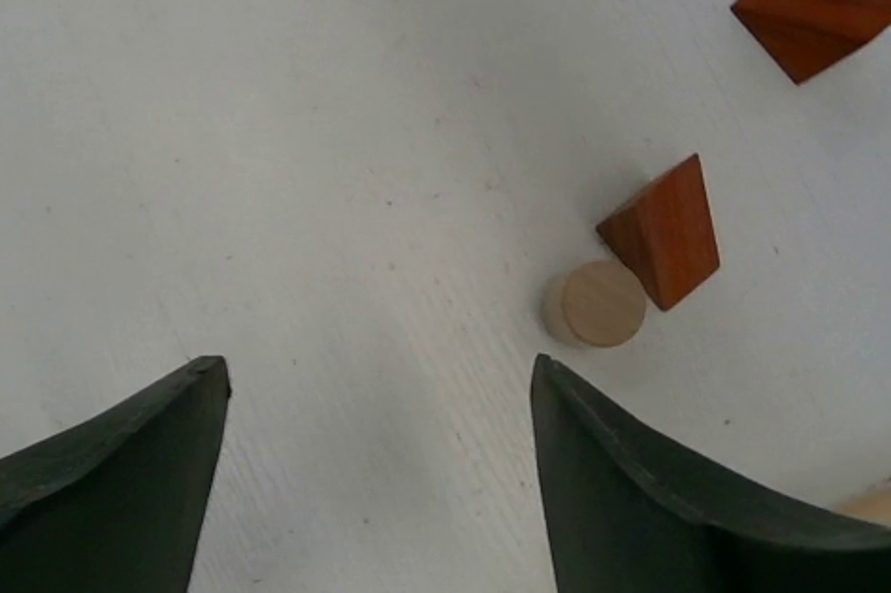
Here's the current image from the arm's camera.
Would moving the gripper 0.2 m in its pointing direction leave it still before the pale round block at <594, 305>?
No.
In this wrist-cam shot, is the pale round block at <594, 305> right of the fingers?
Yes.
